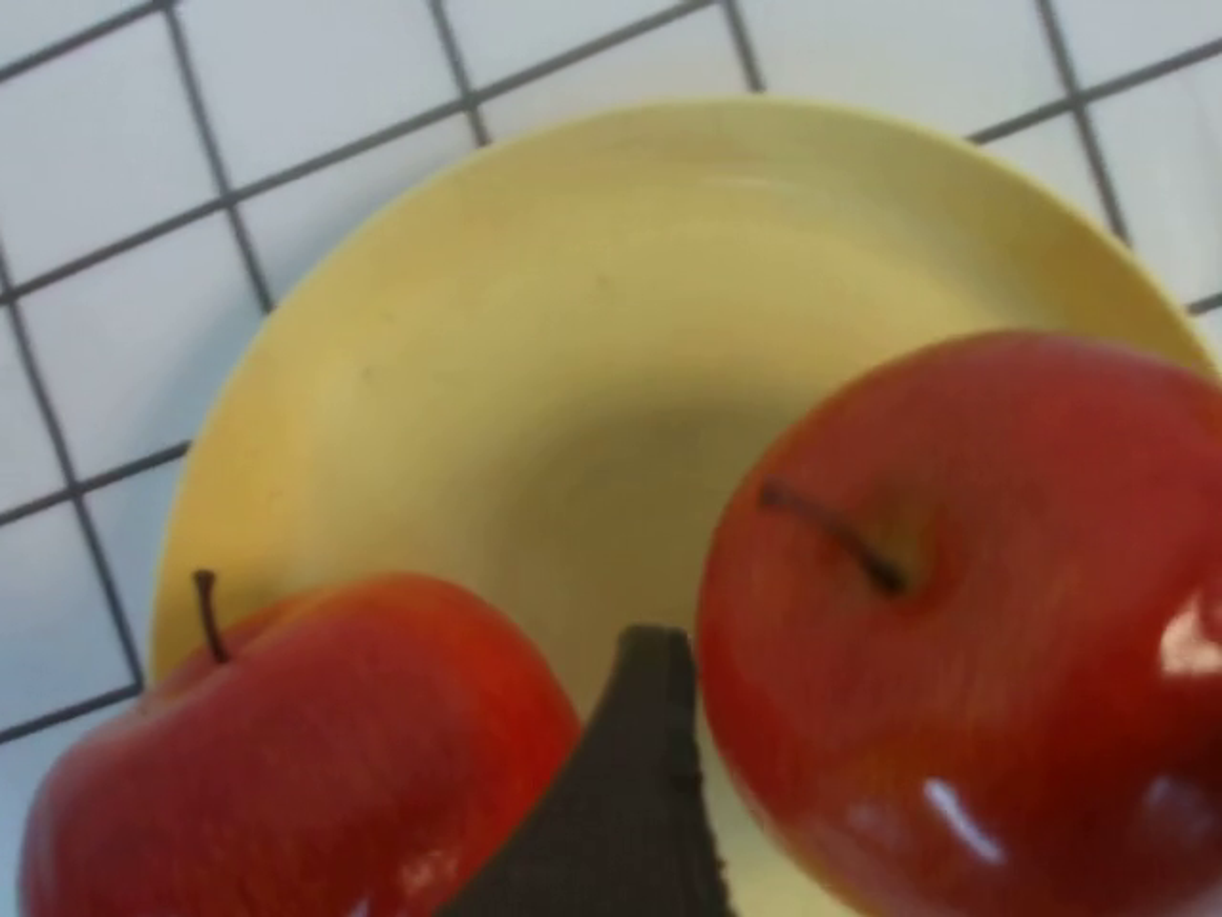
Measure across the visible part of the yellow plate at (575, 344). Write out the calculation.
Real size ≈ 16.7 cm
Opposite edges: (152, 640), (1007, 172)
Apparent size = sqrt((1007 - 152)^2 + (640 - 172)^2) = 975 px
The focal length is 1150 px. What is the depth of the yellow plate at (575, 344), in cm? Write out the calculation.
Distance = focal length * real size / apparent size = 1150 * 16.7 / 975 = 19.7 cm
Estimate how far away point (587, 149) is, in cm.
20.1
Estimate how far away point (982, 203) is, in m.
0.191
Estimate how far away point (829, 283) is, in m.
0.206
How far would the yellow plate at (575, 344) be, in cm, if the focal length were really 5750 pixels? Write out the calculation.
Distance = focal length * real size / apparent size = 5750 * 16.7 / 975 = 98.5 cm
